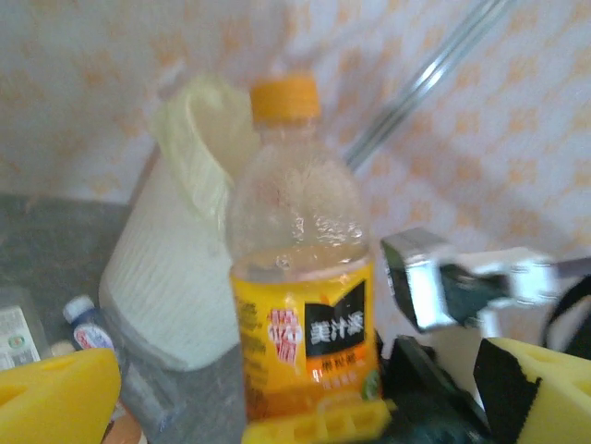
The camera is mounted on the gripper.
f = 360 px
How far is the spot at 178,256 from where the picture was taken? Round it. about 14 in
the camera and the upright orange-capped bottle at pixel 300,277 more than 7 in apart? no
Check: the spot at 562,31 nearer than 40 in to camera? yes
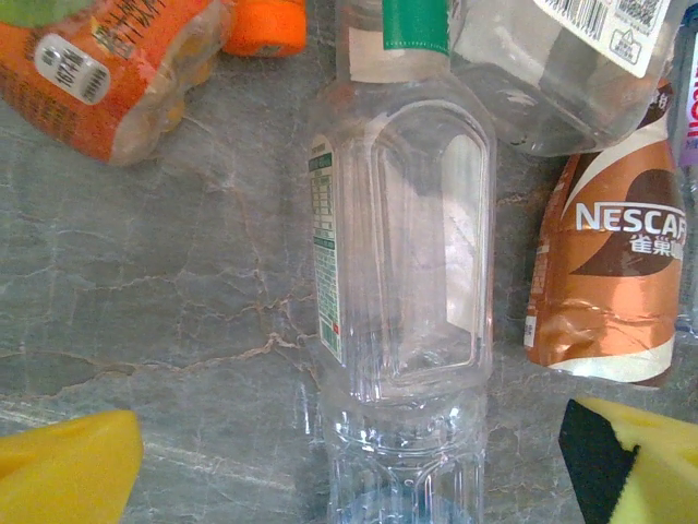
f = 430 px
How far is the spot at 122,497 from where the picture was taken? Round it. about 4 in
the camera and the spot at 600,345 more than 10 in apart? no
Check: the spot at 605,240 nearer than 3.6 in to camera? no
